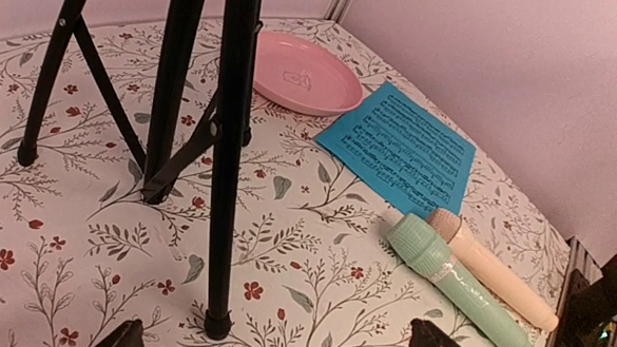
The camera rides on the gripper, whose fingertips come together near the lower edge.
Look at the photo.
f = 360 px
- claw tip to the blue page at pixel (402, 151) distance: 17.4 inches.
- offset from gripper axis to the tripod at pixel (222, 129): Left by 1.0 inches, up by 1.3 inches.
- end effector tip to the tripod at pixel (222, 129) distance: 3.7 inches.
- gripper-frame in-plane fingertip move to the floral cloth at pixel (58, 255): Left by 6.5 inches, down by 3.0 inches.
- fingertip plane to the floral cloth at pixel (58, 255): 4.6 inches.
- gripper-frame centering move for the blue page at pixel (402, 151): Right by 7.0 inches, down by 4.3 inches.
